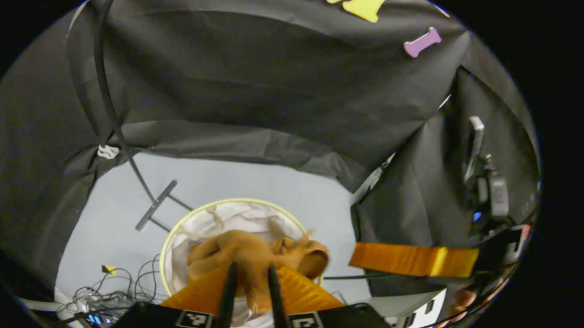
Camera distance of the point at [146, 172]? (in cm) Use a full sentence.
The depth of the point at [146, 172] is 76.0cm.

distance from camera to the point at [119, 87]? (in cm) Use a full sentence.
The camera sees the point at [119, 87] at a depth of 45.4cm.

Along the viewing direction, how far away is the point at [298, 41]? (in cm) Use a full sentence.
In this image, the depth of the point at [298, 41] is roughly 46.9cm.

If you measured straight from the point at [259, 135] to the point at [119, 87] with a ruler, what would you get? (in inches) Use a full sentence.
The distance separating the point at [259, 135] and the point at [119, 87] is roughly 26.3in.

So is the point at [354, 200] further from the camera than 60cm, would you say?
Yes

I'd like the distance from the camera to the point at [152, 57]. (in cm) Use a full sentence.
The camera sees the point at [152, 57] at a depth of 40.9cm.

